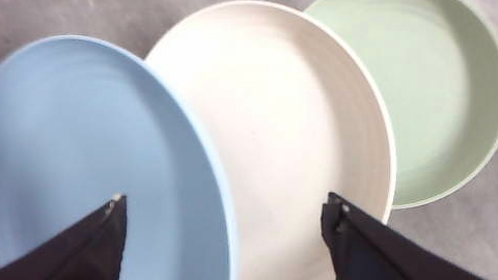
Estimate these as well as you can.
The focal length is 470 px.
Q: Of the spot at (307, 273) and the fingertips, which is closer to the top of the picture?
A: The fingertips are closer to the top edge than the spot at (307, 273).
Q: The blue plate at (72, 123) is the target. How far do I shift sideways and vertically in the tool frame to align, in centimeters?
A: You'd move 8.9 cm to the left and 2.9 cm down.
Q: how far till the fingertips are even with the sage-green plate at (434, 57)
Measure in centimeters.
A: About 27.9 cm.
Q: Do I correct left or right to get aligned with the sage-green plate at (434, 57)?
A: Easy: right.
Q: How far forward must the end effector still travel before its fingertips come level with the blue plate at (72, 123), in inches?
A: Close to 5.4 in.
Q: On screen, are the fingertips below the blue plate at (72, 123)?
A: Yes.
